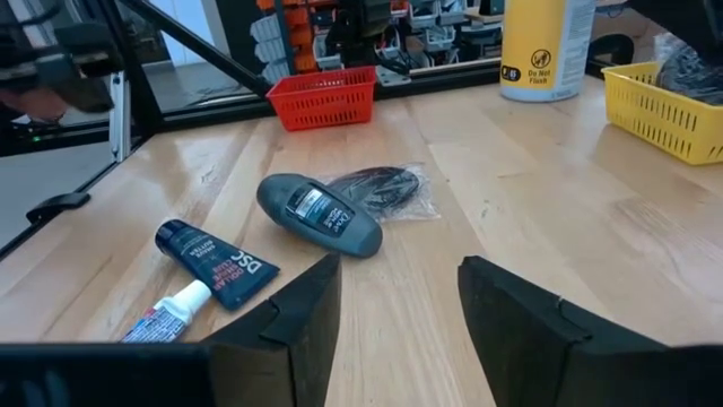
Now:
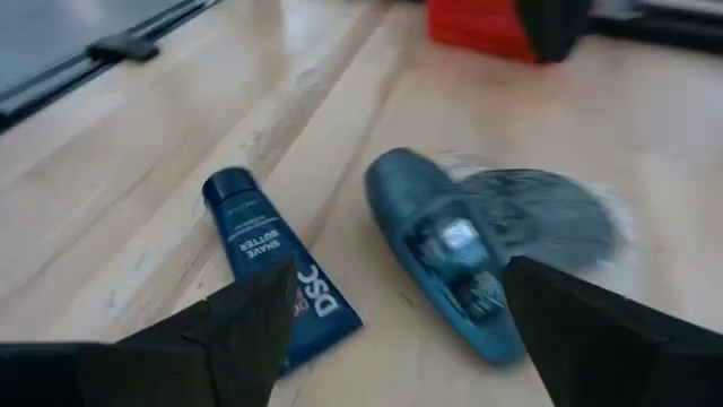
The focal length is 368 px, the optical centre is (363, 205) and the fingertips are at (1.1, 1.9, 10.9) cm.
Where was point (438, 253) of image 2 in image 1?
[306, 209]
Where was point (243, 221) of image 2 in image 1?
[188, 240]
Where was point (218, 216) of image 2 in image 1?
[170, 248]
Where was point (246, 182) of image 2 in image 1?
[184, 225]
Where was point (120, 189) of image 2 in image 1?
[90, 274]
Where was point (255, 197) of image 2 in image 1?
[192, 228]
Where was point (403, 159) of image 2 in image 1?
[276, 178]
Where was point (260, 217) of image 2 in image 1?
[198, 236]
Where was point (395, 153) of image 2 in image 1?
[271, 177]
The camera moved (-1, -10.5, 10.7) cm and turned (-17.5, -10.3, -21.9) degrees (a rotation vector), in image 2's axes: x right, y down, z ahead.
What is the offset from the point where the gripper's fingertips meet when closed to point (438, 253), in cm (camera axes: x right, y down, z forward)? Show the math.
In image 1: (306, 209)
Lens distortion: small
Without the rotation = (306, 209) rotated by (17.5, 10.3, 21.9) degrees = (395, 86)
Parallax in y = 86 − 253 = -167 px
Pixels from centre = 86 − 205 = -119 px
Depth = (focal length × move down − pixels from centre × move ahead) / parallax = (368 × (-10.5) − (-119) × 10.7) / (-167) = (-3864 − (-1273.3)) / (-167) = -2590.7 / (-167) = 15.5 cm
Right of the camera = (x − centre x) × depth / focal length = (438 − 363) × 15.5 / 368 = 3.2 cm
Down from the camera = (y − centre y) × depth / focal length = (253 − 205) × 15.5 / 368 = 2.0 cm
From the fingertips = (right, down, depth) − fingertips = (3.2, 2.0, 15.5) − (1.1, 1.9, 10.9) = (2.1, 0.1, 4.6) cm
Would closing now pinch that exact spot? no
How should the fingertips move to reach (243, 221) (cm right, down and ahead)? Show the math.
In image 1: (188, 240)
Lens distortion: small
Without the rotation = (188, 240) rotated by (17.5, 10.3, 21.9) degrees = (278, 75)
Parallax in y = 75 − 221 = -146 px
Pixels from centre = 75 − 205 = -130 px
Depth = (focal length × move down − pixels from centre × move ahead) / parallax = (368 × (-10.5) − (-130) × 10.7) / (-146) = (-3864 − (-1391)) / (-146) = -2473 / (-146) = 16.9 cm
Right of the camera = (x − centre x) × depth / focal length = (243 − 363) × 16.9 / 368 = -5.5 cm
Down from the camera = (y − centre y) × depth / focal length = (221 − 205) × 16.9 / 368 = 0.7 cm
From the fingertips = (right, down, depth) − fingertips = (-5.5, 0.7, 16.9) − (1.1, 1.9, 10.9) = (-6.6, -1.2, 6.0) cm
Would closing now pinch that exact spot? no
